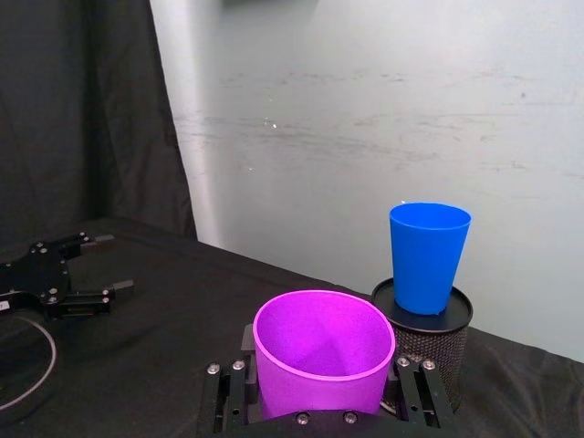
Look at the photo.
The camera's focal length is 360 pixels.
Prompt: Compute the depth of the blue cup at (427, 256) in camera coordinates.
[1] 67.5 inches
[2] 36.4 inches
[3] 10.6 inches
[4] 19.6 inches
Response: [3]

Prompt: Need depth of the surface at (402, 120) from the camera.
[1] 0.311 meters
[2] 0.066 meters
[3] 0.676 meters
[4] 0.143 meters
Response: [3]

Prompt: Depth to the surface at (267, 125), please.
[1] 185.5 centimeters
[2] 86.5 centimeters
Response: [2]

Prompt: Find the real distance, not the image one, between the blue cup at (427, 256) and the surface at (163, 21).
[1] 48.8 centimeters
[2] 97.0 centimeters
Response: [2]

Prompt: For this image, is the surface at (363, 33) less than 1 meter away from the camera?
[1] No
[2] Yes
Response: [2]

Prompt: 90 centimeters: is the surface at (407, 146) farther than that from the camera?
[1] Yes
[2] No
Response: [2]

